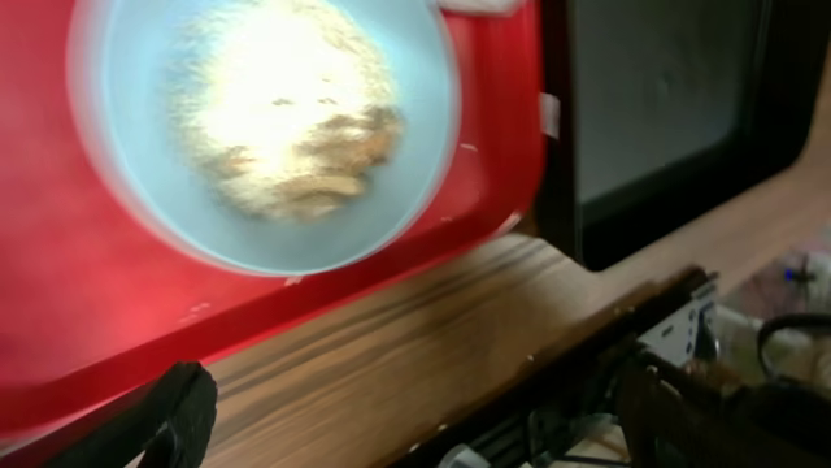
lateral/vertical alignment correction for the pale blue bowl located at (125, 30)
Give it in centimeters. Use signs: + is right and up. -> -9, 7
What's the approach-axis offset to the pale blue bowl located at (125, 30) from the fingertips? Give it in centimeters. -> 7
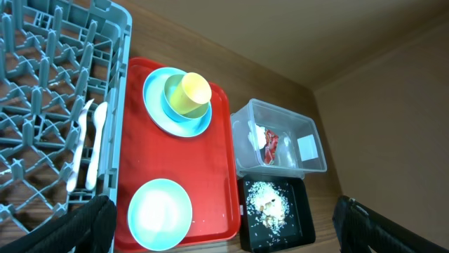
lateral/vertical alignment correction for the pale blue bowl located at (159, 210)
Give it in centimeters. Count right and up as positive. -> -12, -26
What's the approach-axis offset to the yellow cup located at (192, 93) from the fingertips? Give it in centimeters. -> 39
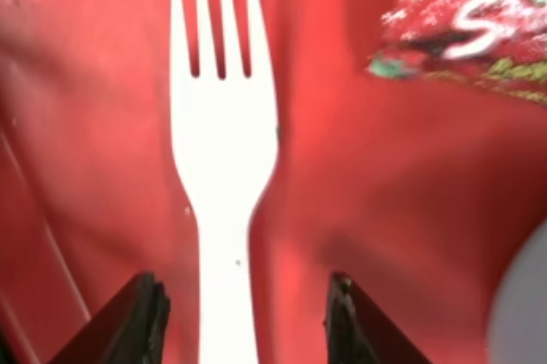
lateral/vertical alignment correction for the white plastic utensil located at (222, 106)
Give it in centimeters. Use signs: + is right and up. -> 0, 2
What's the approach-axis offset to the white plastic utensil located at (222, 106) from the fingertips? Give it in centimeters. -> 4
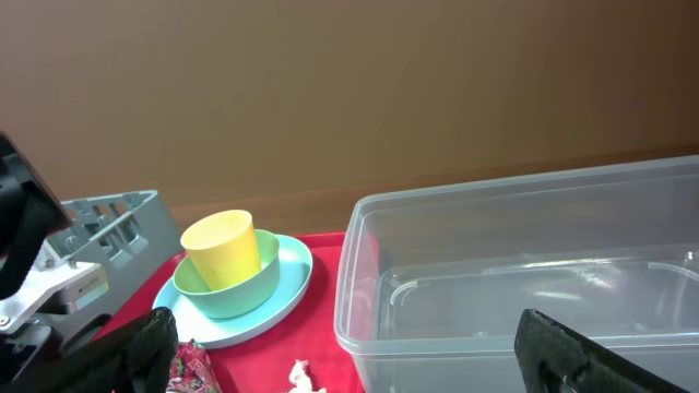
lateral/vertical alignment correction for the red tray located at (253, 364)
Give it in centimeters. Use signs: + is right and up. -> -8, -20
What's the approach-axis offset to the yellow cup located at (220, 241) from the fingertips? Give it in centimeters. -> 23
